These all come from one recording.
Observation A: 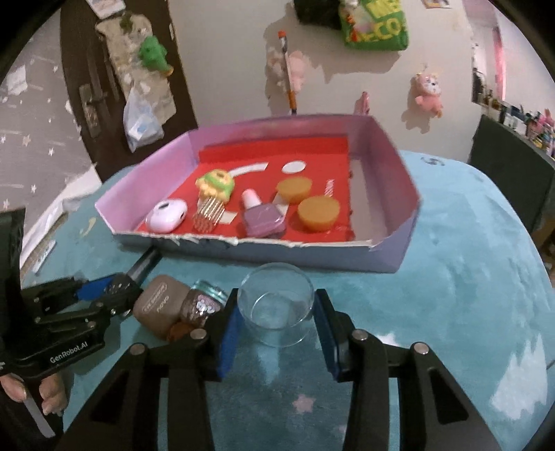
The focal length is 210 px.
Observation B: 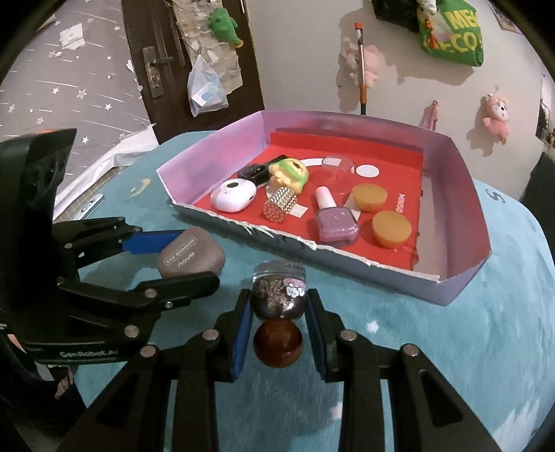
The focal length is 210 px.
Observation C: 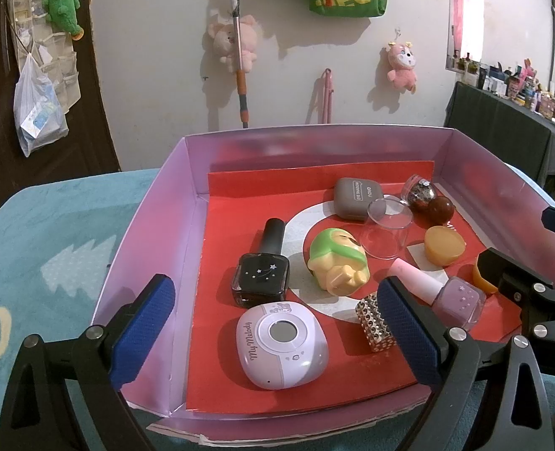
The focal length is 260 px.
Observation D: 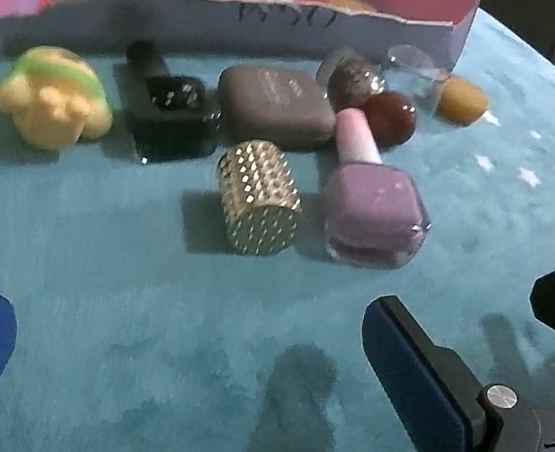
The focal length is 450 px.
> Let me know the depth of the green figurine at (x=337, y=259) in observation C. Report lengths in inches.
Maybe 6.1 inches.
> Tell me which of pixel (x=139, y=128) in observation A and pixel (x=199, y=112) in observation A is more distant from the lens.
It would be pixel (x=199, y=112) in observation A.
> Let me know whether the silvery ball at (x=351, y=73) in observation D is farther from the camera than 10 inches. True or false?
False.
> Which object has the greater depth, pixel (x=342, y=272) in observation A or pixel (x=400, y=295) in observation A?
Pixel (x=342, y=272) in observation A sits farther back.
